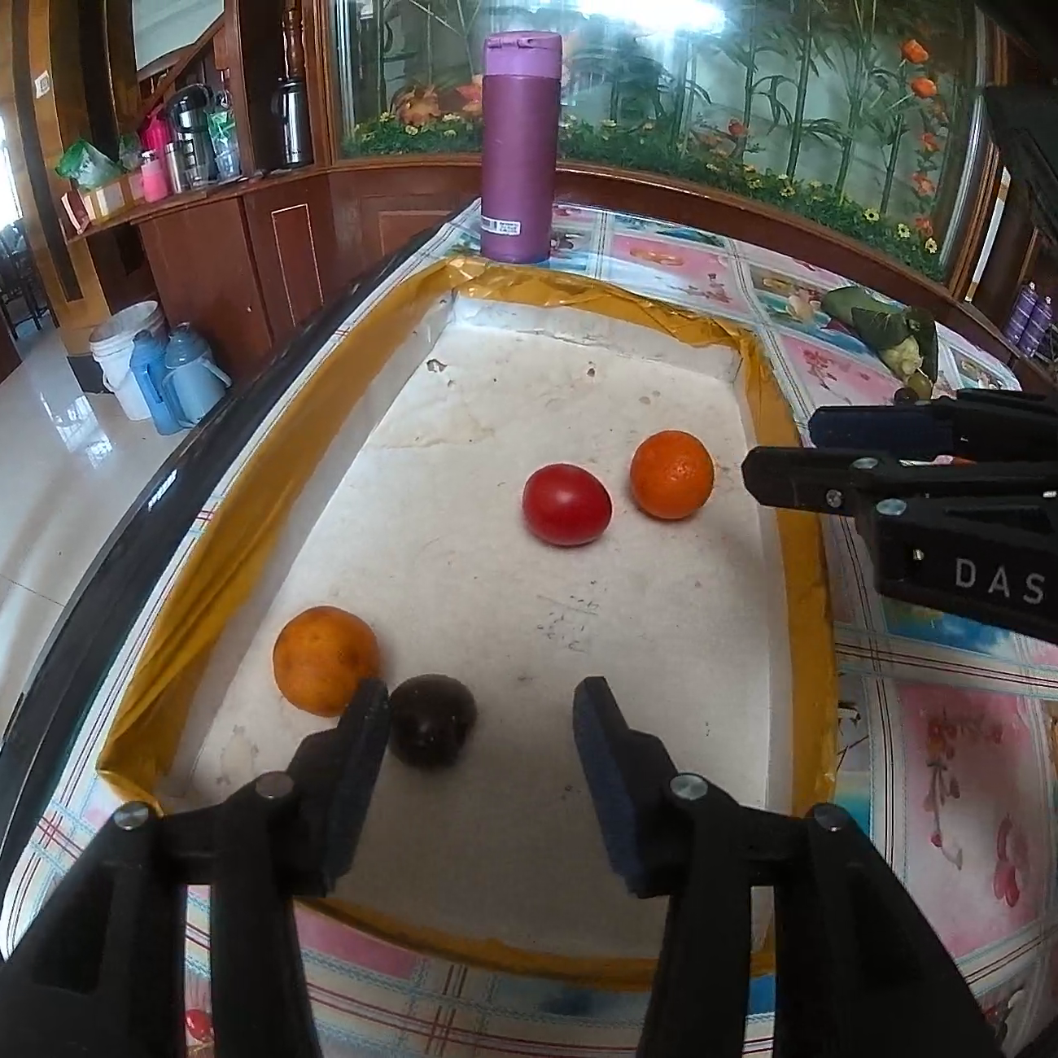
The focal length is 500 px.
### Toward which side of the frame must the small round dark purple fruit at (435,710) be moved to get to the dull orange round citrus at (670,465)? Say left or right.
right

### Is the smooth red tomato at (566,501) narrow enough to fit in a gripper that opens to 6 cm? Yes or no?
yes

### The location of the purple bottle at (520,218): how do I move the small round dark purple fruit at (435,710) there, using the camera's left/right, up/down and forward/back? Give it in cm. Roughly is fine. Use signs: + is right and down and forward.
[5, -32, 21]

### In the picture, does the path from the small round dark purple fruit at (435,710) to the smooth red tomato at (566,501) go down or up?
up

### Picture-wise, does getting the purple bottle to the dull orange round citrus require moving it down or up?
down

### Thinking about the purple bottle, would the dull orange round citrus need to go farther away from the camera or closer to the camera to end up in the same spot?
farther

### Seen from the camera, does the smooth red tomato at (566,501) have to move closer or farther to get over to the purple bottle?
farther

